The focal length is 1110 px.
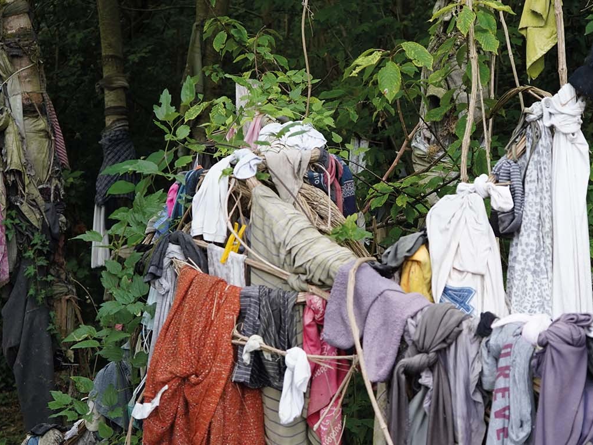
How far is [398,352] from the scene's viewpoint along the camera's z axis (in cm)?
374

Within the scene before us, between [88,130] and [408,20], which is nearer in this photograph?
[408,20]

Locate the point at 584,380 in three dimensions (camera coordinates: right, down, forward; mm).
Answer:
(854, 471, 3236)

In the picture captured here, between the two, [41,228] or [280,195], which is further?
[41,228]

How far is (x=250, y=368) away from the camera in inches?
166

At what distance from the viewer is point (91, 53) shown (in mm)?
9766

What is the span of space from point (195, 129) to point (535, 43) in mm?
3392

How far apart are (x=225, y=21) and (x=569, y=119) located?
114 inches

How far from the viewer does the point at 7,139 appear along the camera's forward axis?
753 cm

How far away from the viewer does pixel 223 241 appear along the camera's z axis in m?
4.68

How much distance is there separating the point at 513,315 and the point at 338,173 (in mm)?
1641

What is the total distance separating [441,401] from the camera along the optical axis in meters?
3.52

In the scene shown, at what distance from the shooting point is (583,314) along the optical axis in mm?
3234

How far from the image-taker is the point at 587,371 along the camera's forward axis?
3.27m

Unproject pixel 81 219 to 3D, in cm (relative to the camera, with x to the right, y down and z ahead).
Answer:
(-179, -3, 948)

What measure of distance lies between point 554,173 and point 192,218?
63.6 inches

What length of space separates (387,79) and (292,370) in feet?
5.51

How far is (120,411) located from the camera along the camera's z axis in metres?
5.51

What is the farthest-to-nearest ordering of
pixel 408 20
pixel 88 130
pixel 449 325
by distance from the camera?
pixel 88 130 > pixel 408 20 > pixel 449 325

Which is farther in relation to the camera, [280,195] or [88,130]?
[88,130]

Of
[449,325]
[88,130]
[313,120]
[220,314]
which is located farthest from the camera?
[88,130]

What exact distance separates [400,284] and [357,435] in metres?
1.21

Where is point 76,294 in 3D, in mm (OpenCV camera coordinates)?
(-1700, 558, 8820)
